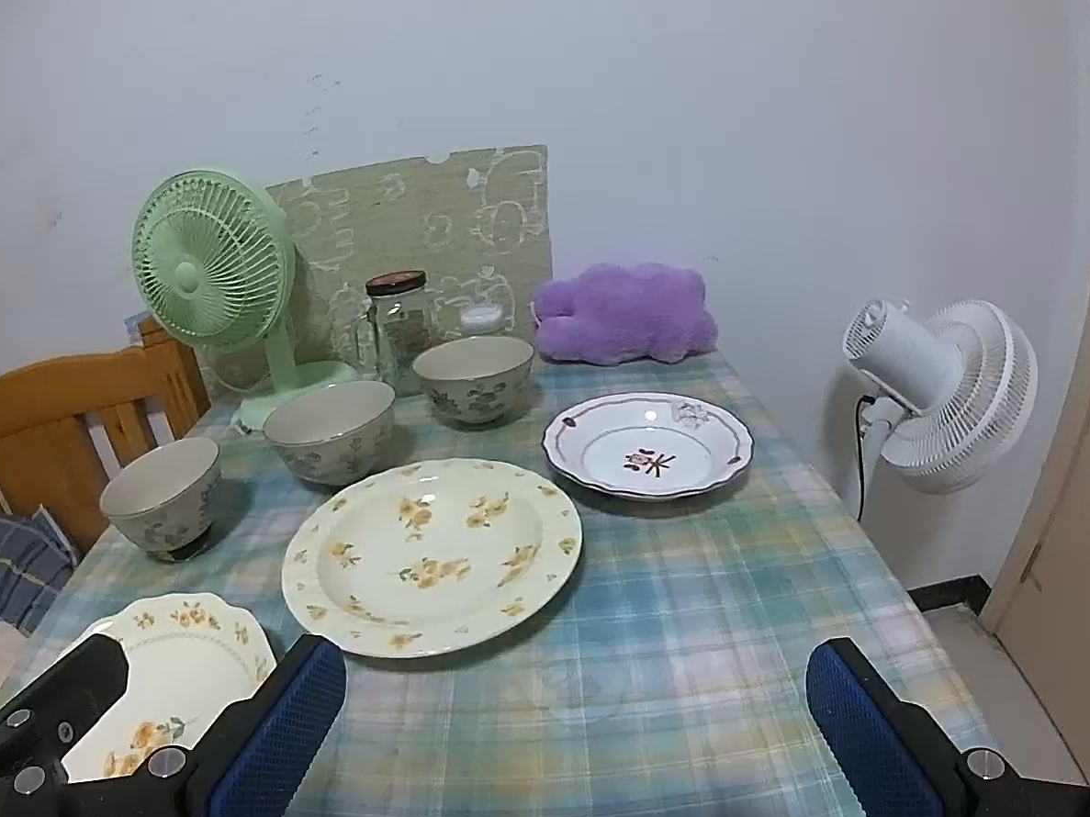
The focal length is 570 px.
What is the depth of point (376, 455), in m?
0.474
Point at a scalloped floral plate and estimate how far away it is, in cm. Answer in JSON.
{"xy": [428, 558], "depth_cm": 39.3}
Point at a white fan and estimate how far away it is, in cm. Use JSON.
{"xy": [958, 376], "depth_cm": 61.0}
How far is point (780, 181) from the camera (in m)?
0.664
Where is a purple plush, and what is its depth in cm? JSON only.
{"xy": [612, 314], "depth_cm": 66.8}
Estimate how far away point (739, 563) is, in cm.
38.0
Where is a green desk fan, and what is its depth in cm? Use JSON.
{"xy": [208, 248], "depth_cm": 44.7}
